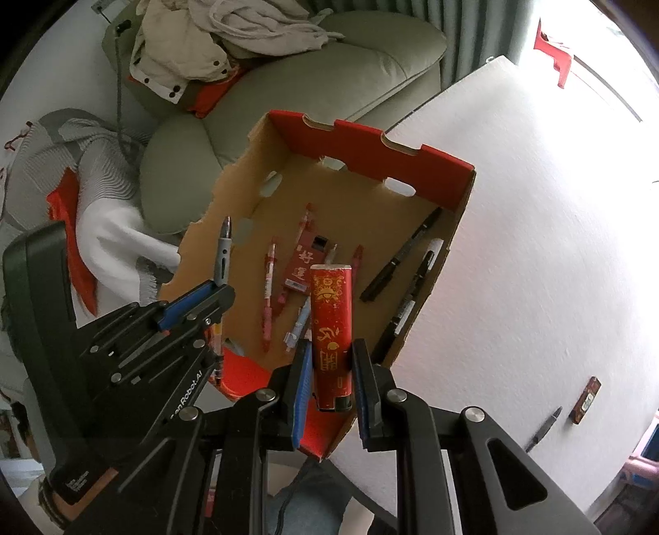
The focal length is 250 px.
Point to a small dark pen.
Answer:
[543, 428]

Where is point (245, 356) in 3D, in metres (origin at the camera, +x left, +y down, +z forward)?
(0.103, 0.093, 0.284)

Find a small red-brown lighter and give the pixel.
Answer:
(586, 400)

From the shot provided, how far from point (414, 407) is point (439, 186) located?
0.22 m

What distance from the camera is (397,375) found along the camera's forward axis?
0.25 metres

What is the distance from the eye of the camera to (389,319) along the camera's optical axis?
10.07 inches

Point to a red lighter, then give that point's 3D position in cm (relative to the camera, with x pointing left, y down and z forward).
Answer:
(332, 317), at (0.0, 1.6, 11.0)

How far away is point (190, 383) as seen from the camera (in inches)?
3.91

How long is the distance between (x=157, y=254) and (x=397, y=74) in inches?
28.75

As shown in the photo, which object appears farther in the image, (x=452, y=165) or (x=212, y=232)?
(x=212, y=232)

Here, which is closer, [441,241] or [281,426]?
[281,426]

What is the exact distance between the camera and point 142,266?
0.55 m

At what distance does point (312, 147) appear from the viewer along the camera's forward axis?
0.28m

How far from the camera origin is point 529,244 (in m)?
0.23

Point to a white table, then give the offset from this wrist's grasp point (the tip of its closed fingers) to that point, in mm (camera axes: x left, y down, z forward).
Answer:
[536,247], offset (-243, -75, 101)

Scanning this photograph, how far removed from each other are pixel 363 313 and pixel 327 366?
0.15 m

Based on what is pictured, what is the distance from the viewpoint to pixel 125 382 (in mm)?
87

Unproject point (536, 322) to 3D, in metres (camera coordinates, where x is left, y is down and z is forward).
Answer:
(-0.233, 0.049, 0.218)

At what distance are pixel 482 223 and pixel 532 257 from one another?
0.08m

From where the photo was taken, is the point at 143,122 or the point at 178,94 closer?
the point at 178,94

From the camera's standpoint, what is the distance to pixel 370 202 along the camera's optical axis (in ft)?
0.92
